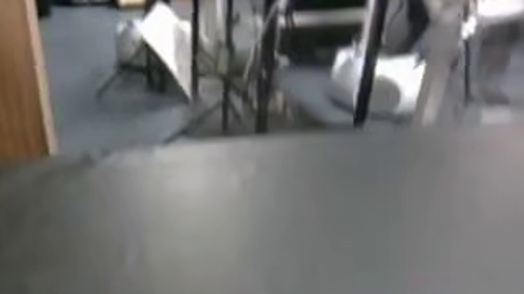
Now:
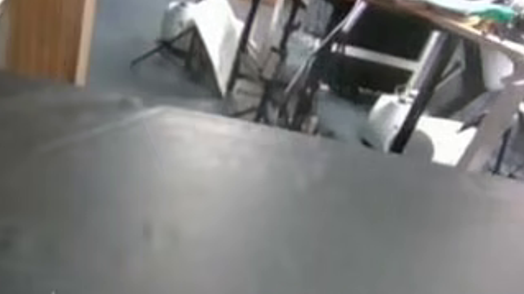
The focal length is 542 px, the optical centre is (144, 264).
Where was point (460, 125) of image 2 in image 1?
[414, 61]
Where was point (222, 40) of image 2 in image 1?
[174, 46]
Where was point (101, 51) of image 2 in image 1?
[66, 91]
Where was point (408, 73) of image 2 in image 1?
[357, 24]
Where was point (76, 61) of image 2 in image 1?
[43, 122]
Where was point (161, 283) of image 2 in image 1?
[139, 293]
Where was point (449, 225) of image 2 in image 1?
[363, 182]
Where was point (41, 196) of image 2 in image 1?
[39, 254]
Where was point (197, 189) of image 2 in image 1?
[155, 214]
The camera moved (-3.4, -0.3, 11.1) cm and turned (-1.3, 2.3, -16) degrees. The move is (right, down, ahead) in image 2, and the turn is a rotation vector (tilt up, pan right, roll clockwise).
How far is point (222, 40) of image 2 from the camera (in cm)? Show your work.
Same point in image 1: (174, 46)
Lens distortion: small
With the camera's turn undone = (174, 46) rotated by (1.3, -2.3, 16) degrees = (214, 46)
Parallax in x = 214 - 222 = -8 px, too small to triangulate
Depth ≈ 302.6 cm
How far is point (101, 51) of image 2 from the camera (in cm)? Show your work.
Same point in image 1: (66, 91)
Lens distortion: small
With the camera's turn undone = (66, 91) rotated by (1.3, -2.3, 16) degrees = (96, 59)
Parallax in y = 59 - 51 = 8 px, too small to triangulate
Depth ≈ 325.9 cm
